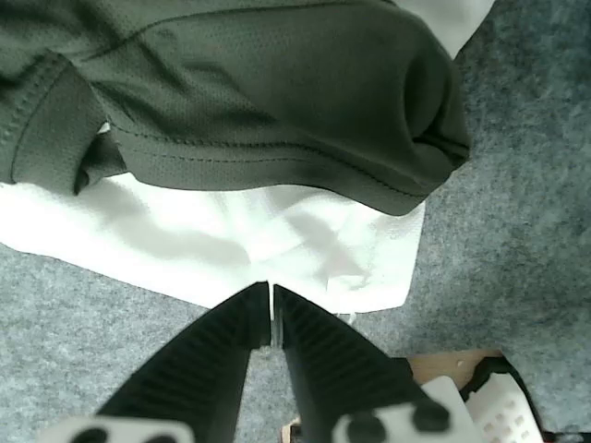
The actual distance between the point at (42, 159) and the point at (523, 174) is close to 18.1 cm.
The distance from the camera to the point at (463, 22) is 15.3 cm.
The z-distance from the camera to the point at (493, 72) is 16.3 cm.
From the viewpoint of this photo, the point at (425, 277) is 19.6 cm away.
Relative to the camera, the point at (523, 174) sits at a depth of 17.9 cm.
